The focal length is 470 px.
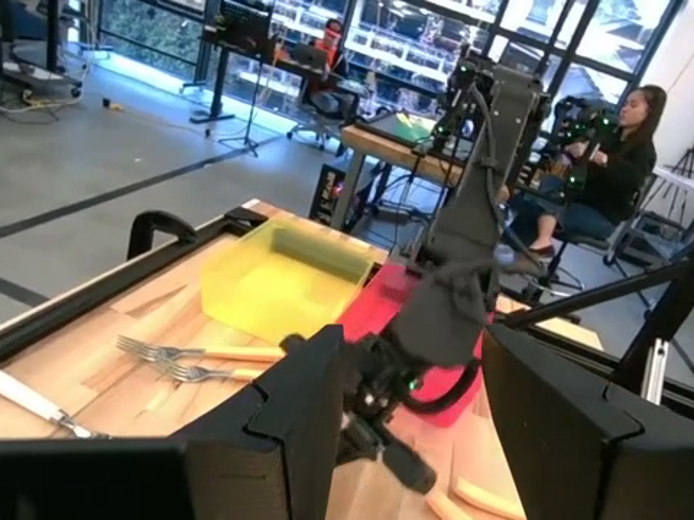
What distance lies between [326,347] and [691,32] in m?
5.26

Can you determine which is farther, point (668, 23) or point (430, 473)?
point (668, 23)

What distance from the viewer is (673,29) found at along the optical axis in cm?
397.7

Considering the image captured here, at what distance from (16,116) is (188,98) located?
184.7 cm

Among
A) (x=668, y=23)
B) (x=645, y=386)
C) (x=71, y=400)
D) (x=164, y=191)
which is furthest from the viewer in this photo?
(x=668, y=23)

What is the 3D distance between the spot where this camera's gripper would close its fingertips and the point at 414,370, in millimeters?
280

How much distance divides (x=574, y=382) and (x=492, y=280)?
34.5cm

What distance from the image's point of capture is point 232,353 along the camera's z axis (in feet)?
1.81

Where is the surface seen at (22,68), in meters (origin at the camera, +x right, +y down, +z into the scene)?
(-2.385, -1.409, 3.547)

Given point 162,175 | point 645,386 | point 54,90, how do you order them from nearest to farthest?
point 645,386 → point 162,175 → point 54,90

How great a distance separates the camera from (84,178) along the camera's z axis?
271.9 centimetres

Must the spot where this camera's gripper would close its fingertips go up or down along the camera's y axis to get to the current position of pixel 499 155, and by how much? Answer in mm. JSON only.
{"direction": "up", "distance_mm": 125}

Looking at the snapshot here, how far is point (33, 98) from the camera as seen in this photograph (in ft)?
11.31

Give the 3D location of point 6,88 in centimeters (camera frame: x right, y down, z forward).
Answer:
(-242.7, -122.3, 344.6)

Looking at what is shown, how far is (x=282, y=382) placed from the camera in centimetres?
7.5

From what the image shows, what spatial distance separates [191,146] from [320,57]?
49.92 inches

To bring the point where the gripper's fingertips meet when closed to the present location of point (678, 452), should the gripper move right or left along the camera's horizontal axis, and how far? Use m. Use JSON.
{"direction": "right", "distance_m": 0.019}

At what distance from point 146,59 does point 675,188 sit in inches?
206.06

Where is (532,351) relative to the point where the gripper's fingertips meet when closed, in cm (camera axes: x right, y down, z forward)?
(1.9, -0.3, -2.2)

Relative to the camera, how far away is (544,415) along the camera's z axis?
7.4 cm

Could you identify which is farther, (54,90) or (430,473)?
(54,90)

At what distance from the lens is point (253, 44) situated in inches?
151.65

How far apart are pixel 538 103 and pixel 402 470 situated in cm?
39.6

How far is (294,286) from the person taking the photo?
0.73 meters

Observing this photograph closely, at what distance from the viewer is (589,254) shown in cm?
421.2

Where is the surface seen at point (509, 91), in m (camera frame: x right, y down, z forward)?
(0.167, -0.172, 0.471)
